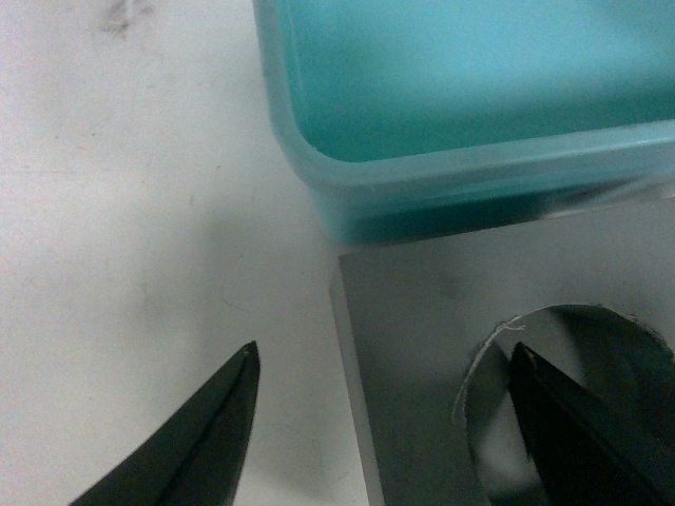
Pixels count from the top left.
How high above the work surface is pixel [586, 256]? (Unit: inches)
About 3.1 in
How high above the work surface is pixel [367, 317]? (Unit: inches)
About 3.1 in
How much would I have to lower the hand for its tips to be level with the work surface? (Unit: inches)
About 2.7 in
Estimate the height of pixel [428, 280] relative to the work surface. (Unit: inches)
About 3.1 in
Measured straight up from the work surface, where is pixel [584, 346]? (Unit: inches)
About 2.8 in
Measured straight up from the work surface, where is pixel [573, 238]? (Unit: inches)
About 3.1 in
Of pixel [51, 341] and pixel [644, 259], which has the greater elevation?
Pixel [644, 259]
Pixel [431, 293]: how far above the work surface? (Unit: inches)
About 3.1 in
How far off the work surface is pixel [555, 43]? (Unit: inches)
About 0.0 in
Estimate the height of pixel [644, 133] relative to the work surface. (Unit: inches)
About 4.0 in
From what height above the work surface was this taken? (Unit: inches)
About 6.7 in
